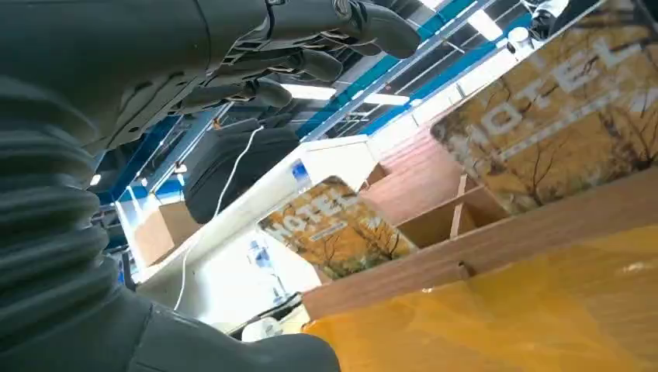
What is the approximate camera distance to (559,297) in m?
0.108

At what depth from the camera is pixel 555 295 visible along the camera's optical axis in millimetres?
109

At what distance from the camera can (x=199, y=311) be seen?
3.586ft

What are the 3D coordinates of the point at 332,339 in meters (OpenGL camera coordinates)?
(-0.002, -0.077, -0.174)

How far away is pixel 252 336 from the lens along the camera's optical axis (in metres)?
0.384

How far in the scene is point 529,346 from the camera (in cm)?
11.6

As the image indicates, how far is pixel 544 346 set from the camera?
113 millimetres

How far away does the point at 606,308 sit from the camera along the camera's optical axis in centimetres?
10.1

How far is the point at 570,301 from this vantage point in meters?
0.107

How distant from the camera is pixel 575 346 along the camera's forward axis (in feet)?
0.351
